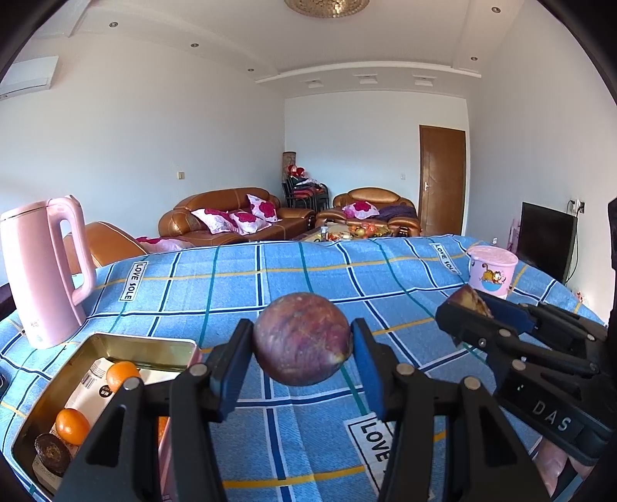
The vector from the round purple passion fruit near (303, 339) to the blue tablecloth near (309, 270) has a length of 0.30 metres.
Of the blue tablecloth near (309, 270) and the spot at pixel (415, 329), the lower depth value goes to the spot at pixel (415, 329).
Of the spot at pixel (289, 121) and the round purple passion fruit near (303, 339), nearest the camera position is the round purple passion fruit near (303, 339).
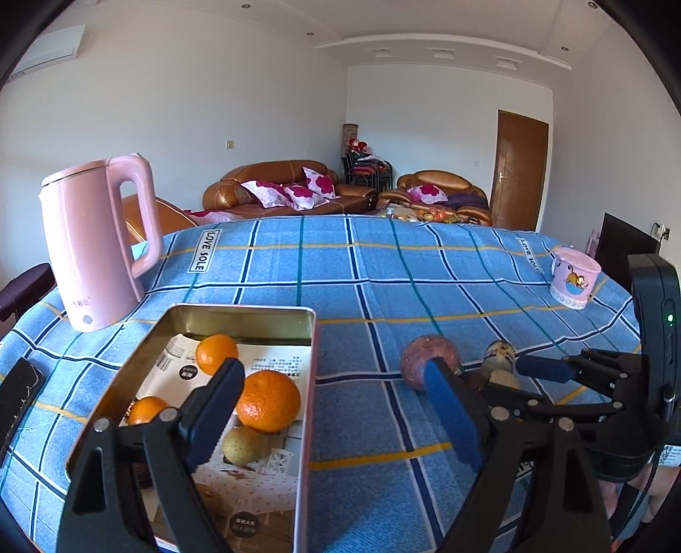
The vector from the small greenish-yellow fruit near (244, 445) to the pink tin near (313, 383) has a length of 0.06 metres.
Of the spot at pixel (315, 100) and the small greenish-yellow fruit near (244, 445), the lower depth value goes to the small greenish-yellow fruit near (244, 445).
Of the spot at pixel (413, 243) and the spot at pixel (414, 450), nearest the camera position is the spot at pixel (414, 450).
